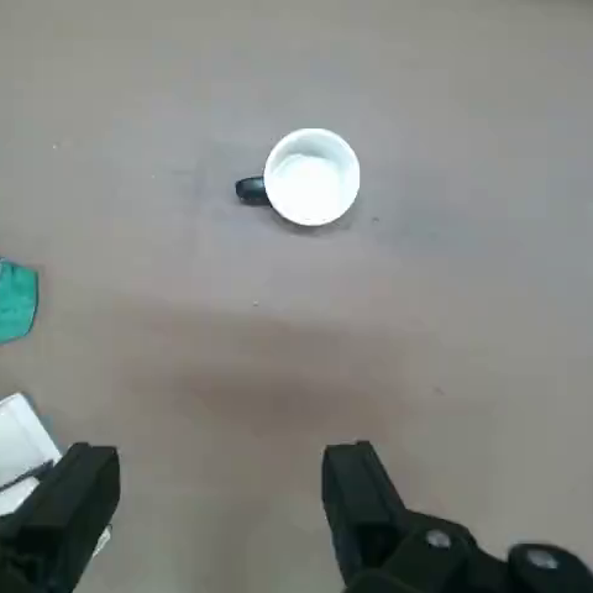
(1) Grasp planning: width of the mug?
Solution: Approximately 98 millimetres
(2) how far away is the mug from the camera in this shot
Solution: Approximately 544 millimetres
